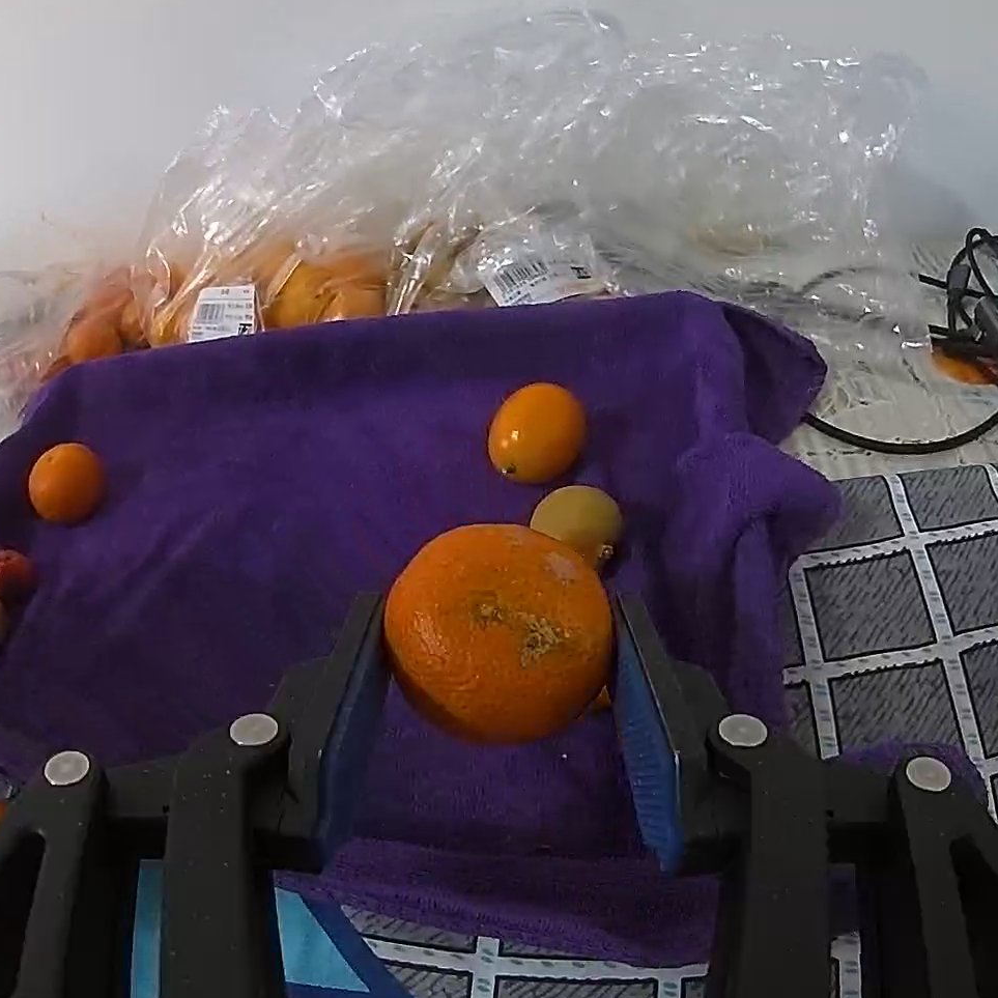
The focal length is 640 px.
I need the width of the blemished orange. I need it in mm. A rough figure will do. 39
I need the width of the oval orange fruit at pixel [537, 431]. I need it in mm. A rough figure will do. 32
Between the blemished orange at pixel [495, 632] and the yellowish fruit at pixel [577, 521], how far is it? I need it in mm. A rough figure will do. 86
Of the yellowish fruit at pixel [577, 521] and the blemished orange, which sits deeper in the scene? yellowish fruit
